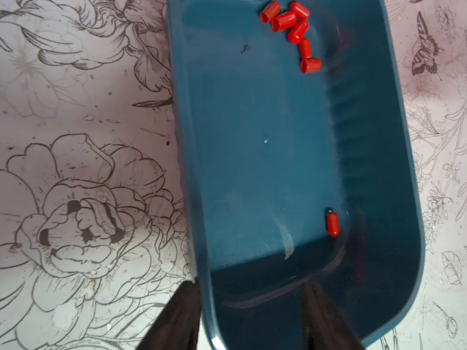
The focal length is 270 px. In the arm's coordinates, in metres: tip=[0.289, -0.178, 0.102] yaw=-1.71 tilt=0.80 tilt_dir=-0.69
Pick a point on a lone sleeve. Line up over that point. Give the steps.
Lone sleeve: pixel (332, 224)
Going straight down, the gripper lands at: (185, 254)
Gap right in the picture ~ 0.119 m
Gap up in the picture ~ 0.015 m
Picture right, in the arm's axes = (cos(yaw), sin(yaw)) = (cos(-1.71), sin(-1.71)) = (-0.139, -0.990)
Picture up, in the arm's axes = (-sin(yaw), cos(yaw)) = (0.990, -0.139)
Move = gap right * picture right + gap up * picture up = 0.119 * (-0.139, -0.990) + 0.015 * (0.990, -0.139) = (-0.002, -0.120) m
New position = tip + move = (0.289, -0.178) + (-0.002, -0.120) = (0.287, -0.298) m
Distance to move = sqrt((-0.002)**2 + (-0.120)**2) = 0.120 m
Lined up before moving (within 0.02 m)? 0.120 >= 0.02, so no
